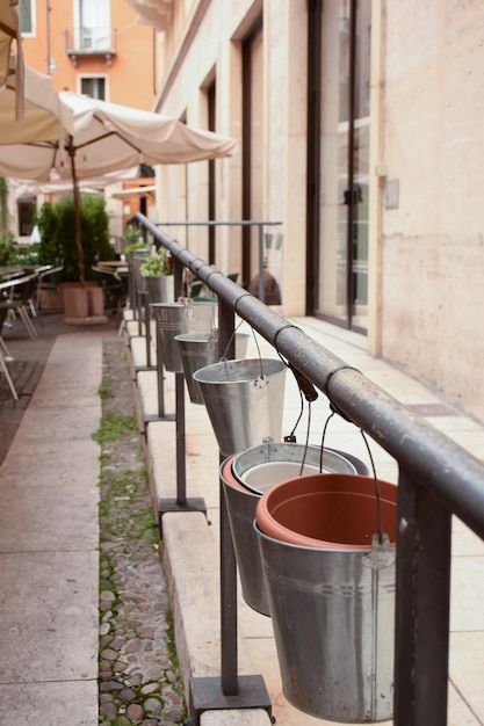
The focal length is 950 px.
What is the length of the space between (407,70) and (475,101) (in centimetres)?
124

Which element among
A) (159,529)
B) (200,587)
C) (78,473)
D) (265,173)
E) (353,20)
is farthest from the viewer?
(265,173)

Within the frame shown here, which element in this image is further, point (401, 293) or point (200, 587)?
point (401, 293)

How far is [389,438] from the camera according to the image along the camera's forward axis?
106cm

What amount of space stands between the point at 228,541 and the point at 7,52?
12.6ft

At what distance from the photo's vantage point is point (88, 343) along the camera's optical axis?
1148 cm

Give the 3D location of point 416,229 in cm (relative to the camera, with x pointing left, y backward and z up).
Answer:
(-115, -627, 89)

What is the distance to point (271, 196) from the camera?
11.1 metres

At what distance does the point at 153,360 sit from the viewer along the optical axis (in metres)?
7.61

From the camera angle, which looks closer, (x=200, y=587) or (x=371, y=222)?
(x=200, y=587)

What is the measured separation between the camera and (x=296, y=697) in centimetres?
134

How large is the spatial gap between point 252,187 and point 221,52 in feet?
7.17

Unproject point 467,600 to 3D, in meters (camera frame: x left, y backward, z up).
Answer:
(-0.70, -2.92, -0.73)

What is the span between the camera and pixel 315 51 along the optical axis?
1004cm

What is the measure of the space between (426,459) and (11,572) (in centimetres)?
303

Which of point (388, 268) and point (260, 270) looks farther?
point (260, 270)

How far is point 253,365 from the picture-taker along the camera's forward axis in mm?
2242

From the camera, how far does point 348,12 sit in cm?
891

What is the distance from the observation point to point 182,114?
21.1 meters

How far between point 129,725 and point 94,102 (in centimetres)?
1007

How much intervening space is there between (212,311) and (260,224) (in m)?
6.95

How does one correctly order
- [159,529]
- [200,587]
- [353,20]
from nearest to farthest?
1. [200,587]
2. [159,529]
3. [353,20]

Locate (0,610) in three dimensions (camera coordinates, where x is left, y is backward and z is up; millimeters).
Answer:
(858, -3359, -881)
